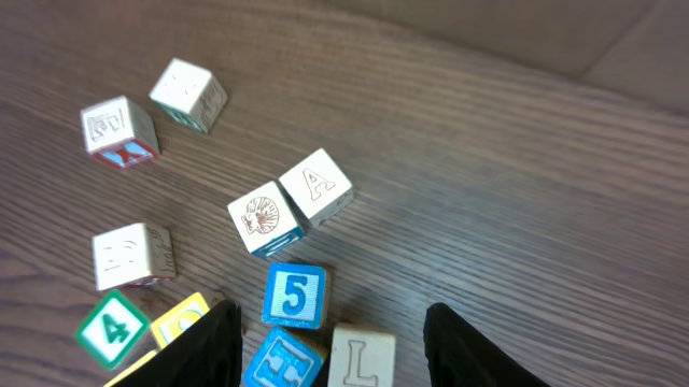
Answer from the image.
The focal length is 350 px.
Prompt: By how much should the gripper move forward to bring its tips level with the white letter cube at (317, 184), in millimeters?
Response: ~107 millimeters

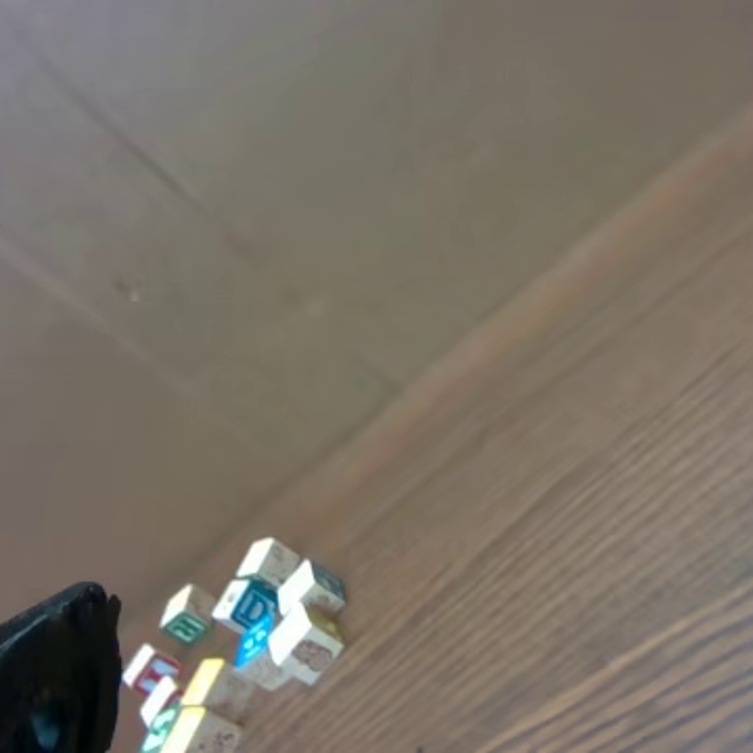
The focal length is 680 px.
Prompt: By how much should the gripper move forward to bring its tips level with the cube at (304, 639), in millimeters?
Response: ~223 millimeters

